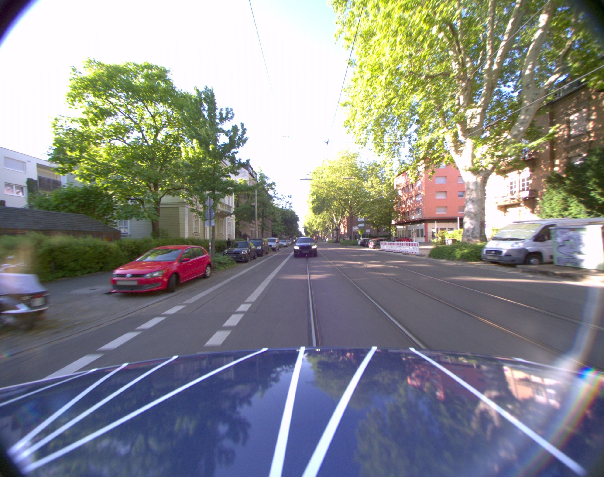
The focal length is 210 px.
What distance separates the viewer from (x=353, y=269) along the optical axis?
11240 millimetres

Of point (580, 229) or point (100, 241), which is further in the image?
point (100, 241)

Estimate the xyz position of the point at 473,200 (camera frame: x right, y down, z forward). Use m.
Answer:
(10.91, -2.58, 13.59)

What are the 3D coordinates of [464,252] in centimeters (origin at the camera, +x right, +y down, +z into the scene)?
(948, 69, 1246)

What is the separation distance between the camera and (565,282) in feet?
23.7

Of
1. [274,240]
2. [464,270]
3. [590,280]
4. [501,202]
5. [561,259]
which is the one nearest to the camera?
[590,280]

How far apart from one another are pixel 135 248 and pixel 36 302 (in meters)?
9.09

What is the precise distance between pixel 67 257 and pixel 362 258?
16591 millimetres

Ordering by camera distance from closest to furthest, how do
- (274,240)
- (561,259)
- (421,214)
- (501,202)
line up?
(561,259) < (501,202) < (274,240) < (421,214)

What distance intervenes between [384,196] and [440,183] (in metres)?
11.5

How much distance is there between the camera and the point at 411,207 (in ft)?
145

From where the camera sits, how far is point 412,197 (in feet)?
146

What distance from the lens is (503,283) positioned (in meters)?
7.58

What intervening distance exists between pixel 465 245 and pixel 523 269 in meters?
4.87

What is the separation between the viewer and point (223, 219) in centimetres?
2765

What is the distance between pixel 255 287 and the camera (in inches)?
300

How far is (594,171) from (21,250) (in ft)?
94.0

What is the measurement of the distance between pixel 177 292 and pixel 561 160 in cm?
3031

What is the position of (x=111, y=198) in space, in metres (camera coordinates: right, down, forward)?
(-11.77, -2.60, 13.05)

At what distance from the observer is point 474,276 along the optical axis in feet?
28.8

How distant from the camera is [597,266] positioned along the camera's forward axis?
6.91 metres

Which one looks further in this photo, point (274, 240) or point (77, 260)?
point (274, 240)

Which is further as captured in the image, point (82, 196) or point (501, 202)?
point (501, 202)
